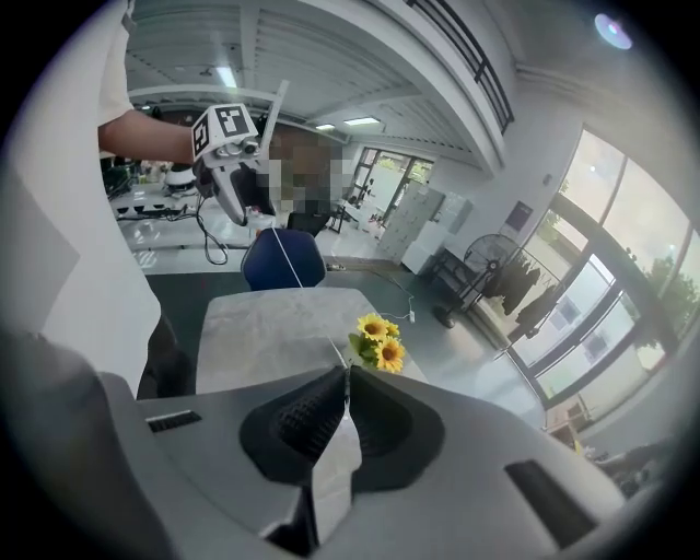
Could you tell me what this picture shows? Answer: It's a fisheye view from a gripper over a grey table with yellow flowers on it, in a bright indoor workspace where someone holds another device with black-and-white markers.
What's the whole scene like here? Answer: This looks like a roomy indoor workspace with a high ceiling, bright lights and large windows on the right. A grey table stands in the middle with a blue chair behind it, and a standing fan is farther back. At the left, a person in a light top reaches out with a handheld device.
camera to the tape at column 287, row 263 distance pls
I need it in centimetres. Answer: About 85 centimeters from the camera.
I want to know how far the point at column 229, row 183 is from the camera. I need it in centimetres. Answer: Its depth is about 19 centimeters.
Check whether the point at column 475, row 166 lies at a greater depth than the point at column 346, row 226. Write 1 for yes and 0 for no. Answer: 0
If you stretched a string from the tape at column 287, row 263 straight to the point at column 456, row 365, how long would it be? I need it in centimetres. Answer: Just about 214 centimeters.
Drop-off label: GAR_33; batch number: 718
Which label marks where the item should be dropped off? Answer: The drop-off label is GAR_33.
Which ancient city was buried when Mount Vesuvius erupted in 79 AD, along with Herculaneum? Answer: Pompeii was buried along with Herculaneum.
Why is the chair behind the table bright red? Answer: It isn't red; the chair behind the table is dark blue.
